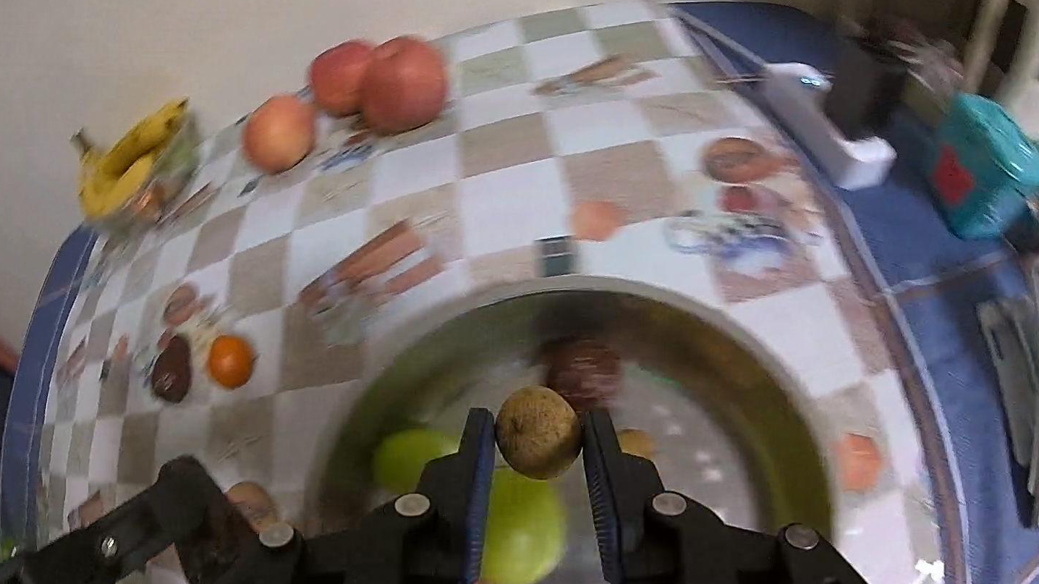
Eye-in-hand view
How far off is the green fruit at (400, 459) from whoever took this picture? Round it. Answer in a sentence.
The distance from the camera to the green fruit at (400, 459) is 18cm.

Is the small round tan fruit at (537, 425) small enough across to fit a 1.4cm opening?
No

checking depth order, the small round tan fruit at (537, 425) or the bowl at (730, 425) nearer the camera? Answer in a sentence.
Comparing how far the small round tan fruit at (537, 425) and the bowl at (730, 425) are from the camera, the nearer is the small round tan fruit.

